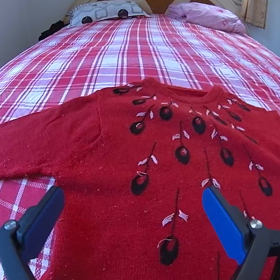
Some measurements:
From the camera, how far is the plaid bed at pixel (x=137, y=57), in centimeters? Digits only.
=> 46.5
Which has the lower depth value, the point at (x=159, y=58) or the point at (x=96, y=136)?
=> point at (x=96, y=136)
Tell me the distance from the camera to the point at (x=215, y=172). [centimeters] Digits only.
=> 20.7
